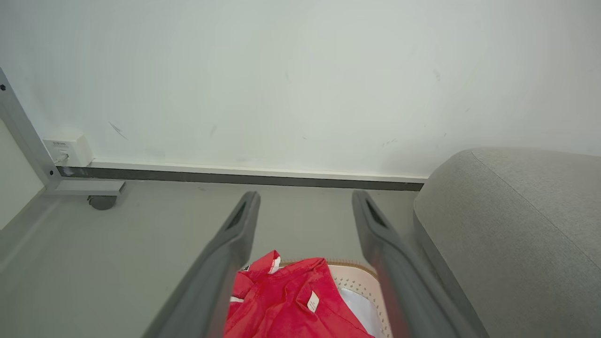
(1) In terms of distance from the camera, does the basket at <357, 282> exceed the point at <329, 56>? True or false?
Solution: False.
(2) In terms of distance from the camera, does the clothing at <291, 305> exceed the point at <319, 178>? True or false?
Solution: False.
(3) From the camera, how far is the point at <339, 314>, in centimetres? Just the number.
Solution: 43
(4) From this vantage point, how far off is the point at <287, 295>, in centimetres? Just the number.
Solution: 42
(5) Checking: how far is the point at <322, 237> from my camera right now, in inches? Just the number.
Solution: 27
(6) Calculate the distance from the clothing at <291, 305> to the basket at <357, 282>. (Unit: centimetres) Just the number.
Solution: 15
